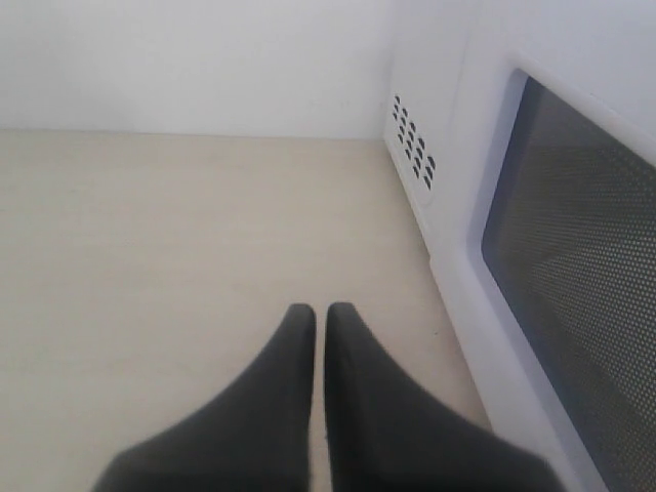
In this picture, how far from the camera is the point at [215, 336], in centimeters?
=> around 36.1 centimeters
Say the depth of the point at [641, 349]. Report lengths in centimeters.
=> around 19.6 centimeters
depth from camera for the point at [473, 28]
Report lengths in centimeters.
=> around 35.1 centimeters
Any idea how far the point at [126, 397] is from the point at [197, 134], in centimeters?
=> around 40.0 centimeters
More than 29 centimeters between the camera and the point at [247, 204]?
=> yes
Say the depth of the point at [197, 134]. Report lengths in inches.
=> around 25.4 inches
